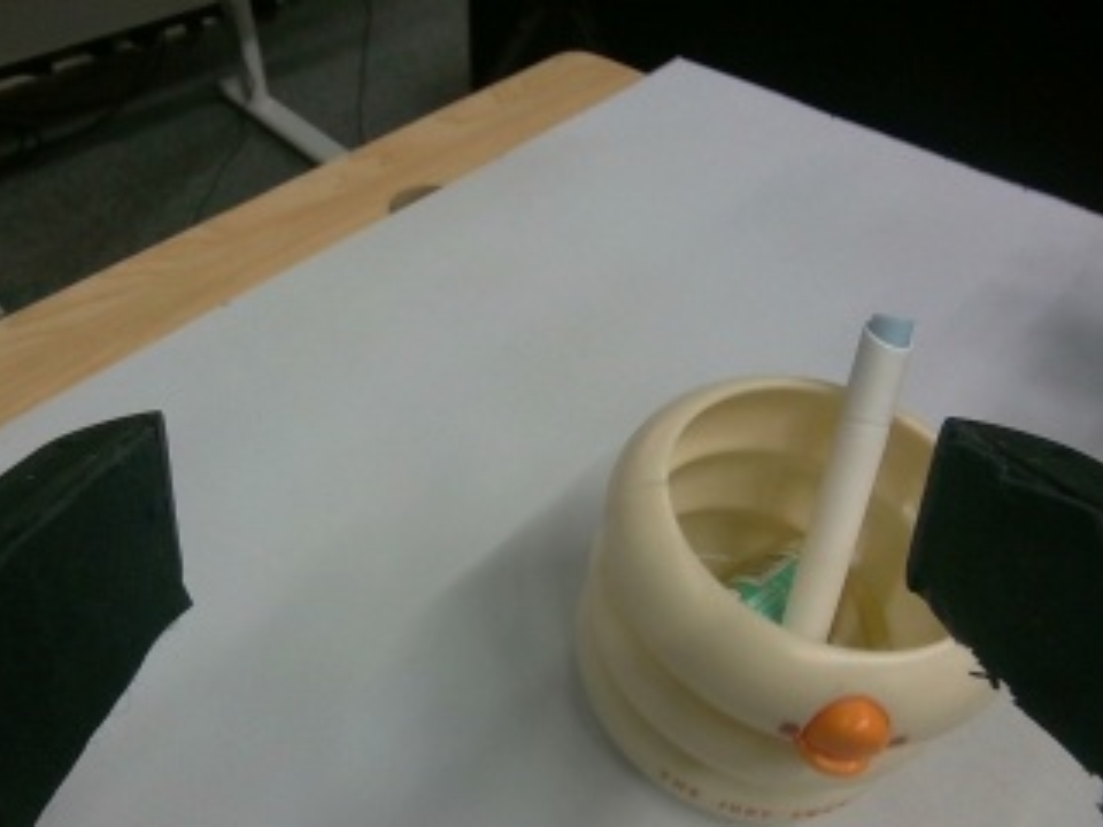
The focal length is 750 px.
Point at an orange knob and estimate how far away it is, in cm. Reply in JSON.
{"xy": [846, 732], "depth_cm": 15.3}
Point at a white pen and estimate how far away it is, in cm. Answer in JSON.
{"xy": [853, 466], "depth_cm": 16.8}
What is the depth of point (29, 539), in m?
0.064
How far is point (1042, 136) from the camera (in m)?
0.691
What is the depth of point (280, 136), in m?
1.668
